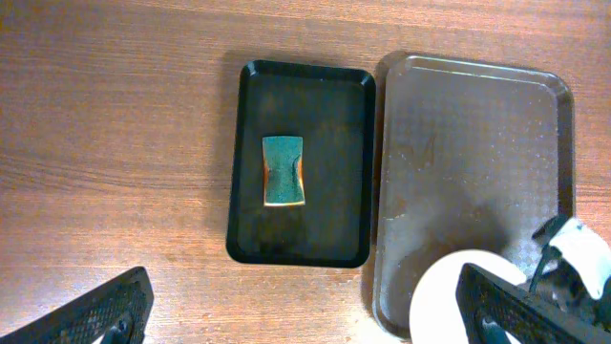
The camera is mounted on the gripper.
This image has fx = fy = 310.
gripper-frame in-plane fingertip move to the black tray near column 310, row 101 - 5 mm right; 37 mm down
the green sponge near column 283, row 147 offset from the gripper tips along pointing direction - 325 mm
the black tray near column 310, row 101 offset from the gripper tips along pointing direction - 390 mm
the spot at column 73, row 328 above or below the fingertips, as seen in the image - Below
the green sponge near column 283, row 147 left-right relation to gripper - Left
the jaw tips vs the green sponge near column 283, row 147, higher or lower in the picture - Lower
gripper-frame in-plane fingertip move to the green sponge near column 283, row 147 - 33 mm left; 84 mm down
